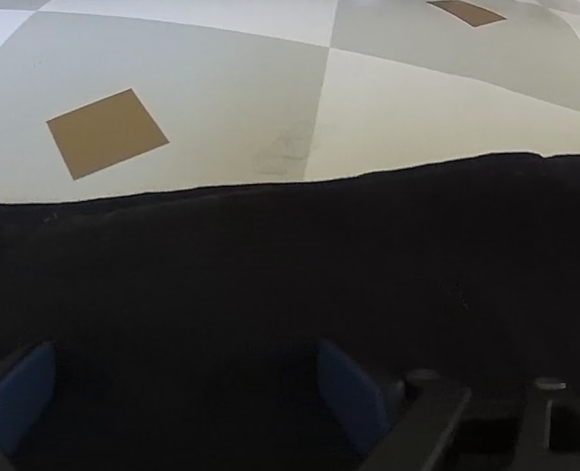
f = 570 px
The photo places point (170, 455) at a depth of 0.137 metres.
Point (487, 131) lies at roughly 0.261 metres from the camera.
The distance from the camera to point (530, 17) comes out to 0.365 metres.
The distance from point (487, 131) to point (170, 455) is 0.206 metres.
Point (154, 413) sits 0.143 metres from the camera.
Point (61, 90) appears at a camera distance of 0.246 metres.
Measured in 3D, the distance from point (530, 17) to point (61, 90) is 0.320 metres.
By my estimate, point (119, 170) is 0.216 metres from the camera.
